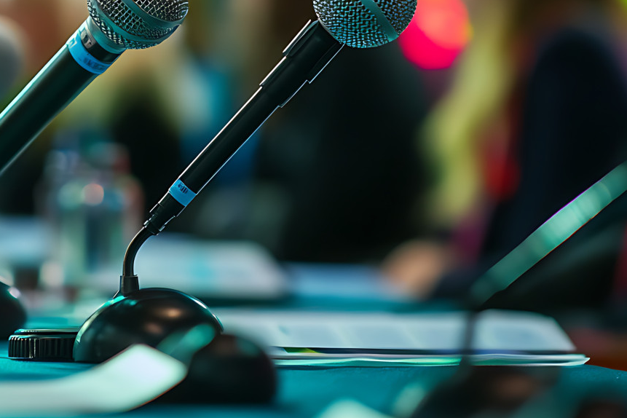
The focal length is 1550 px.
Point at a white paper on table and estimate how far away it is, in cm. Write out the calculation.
Position in the image: (405, 334)
Opposite edges: (223, 322), (569, 340)
Apparent span = sqrt((569 - 223)**2 + (340 - 322)**2) = 346 px
Physical span ~ 19.8 cm
Distance from the camera = focal length * physical span / apparent span = 1550 * 19.8 / 346 = 88.7 cm
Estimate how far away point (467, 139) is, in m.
1.75
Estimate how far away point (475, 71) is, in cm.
174.3
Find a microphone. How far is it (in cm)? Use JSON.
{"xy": [346, 19], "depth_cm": 75.5}
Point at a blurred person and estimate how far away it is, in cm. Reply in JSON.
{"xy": [333, 121], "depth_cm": 199.4}
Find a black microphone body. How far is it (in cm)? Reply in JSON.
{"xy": [17, 126], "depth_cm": 83.2}
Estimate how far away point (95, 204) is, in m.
1.38
